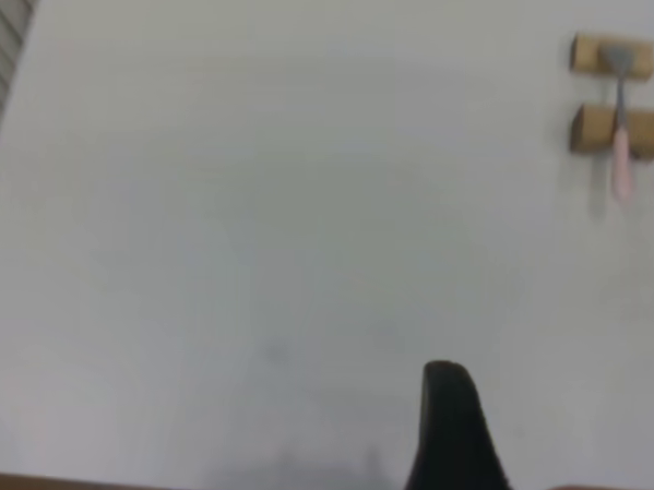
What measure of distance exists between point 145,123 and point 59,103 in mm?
76

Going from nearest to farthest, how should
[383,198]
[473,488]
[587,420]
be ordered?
[473,488], [587,420], [383,198]

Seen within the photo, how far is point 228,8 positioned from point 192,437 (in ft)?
1.173

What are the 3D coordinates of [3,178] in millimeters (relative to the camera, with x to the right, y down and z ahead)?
(-254, -52, 534)

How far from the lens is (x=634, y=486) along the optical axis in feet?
1.425

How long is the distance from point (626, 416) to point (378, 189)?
23.5 cm

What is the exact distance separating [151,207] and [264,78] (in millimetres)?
143

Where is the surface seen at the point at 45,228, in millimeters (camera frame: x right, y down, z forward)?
(-215, -12, 517)

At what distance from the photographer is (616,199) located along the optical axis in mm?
503

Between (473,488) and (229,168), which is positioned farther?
(229,168)

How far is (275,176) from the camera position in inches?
20.62

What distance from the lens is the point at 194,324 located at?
485mm

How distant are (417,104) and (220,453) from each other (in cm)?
30.6

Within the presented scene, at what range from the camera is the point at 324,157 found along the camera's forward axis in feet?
1.730

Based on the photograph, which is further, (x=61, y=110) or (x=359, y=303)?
(x=61, y=110)

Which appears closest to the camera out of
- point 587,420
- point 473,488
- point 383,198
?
point 473,488

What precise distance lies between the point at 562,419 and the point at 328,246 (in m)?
0.203

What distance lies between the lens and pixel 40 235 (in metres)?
0.516

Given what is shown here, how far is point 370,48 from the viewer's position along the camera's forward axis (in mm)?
561

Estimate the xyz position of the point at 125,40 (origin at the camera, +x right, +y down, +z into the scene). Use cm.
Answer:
(-17.1, -17.3, 57.5)

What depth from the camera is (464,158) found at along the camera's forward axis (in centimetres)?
52.1

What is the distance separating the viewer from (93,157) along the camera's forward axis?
0.537 meters
